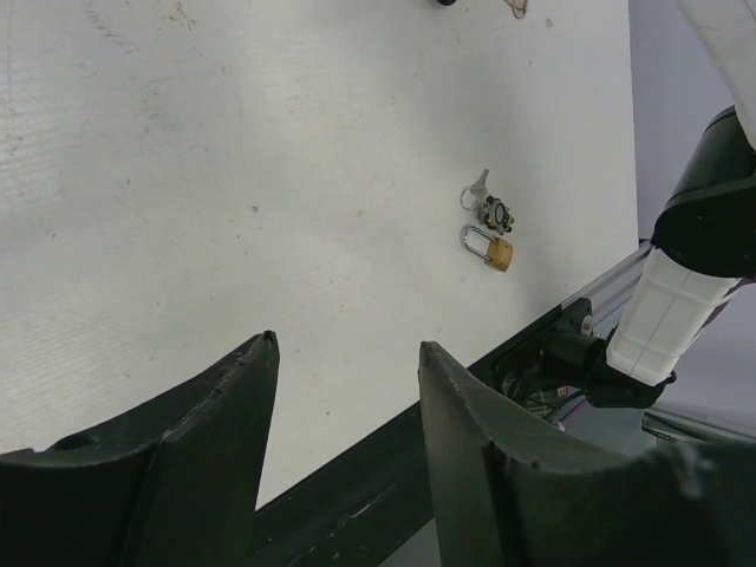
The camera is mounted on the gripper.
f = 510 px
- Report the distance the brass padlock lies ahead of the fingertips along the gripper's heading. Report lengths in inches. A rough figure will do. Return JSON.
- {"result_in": 11}
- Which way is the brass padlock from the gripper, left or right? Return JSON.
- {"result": "right"}
